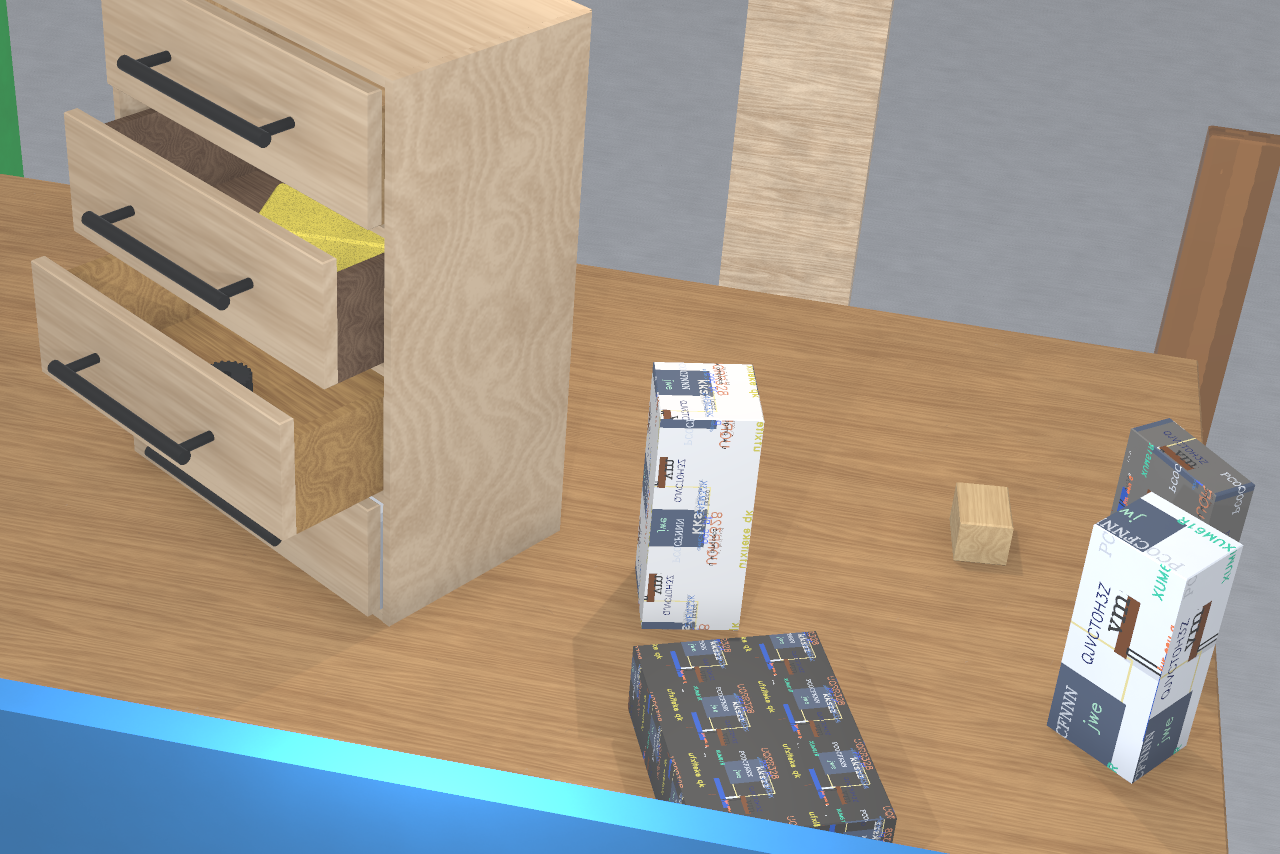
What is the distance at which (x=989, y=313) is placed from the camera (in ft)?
12.781

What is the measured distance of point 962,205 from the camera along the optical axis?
4249 mm

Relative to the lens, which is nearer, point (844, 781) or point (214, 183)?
point (844, 781)

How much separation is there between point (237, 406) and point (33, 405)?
42.2 centimetres

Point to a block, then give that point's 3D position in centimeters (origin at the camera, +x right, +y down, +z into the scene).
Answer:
(981, 523), at (27.0, 7.6, 167.3)

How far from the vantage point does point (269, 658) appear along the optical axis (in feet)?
5.044

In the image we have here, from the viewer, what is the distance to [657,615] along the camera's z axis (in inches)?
62.53

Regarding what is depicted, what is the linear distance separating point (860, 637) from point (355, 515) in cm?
39.2

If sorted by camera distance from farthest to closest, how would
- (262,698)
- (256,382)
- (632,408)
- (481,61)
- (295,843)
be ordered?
(632,408) → (256,382) → (262,698) → (481,61) → (295,843)

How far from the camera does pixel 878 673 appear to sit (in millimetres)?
1572

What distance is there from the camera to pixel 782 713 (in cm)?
143.8

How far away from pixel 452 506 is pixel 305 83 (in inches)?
13.82

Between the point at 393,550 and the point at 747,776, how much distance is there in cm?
32.6

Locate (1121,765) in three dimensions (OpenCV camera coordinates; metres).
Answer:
(0.339, 0.238, 1.492)

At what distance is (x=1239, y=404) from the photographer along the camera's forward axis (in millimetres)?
3694

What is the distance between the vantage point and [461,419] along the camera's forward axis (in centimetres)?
153.4

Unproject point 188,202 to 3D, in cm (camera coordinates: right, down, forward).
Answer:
(-31.0, -15.4, 145.6)

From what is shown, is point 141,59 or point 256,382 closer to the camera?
point 141,59
